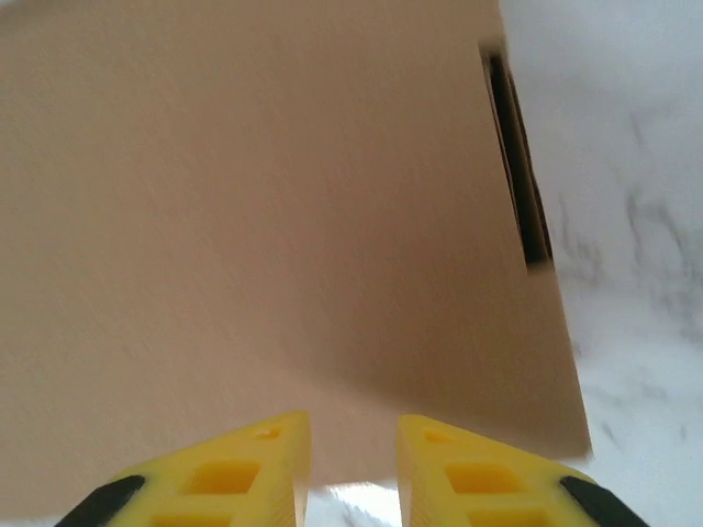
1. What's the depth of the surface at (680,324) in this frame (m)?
about 0.152m
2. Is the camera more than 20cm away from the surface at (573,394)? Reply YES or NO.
NO
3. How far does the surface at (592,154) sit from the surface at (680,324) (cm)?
about 6.8cm
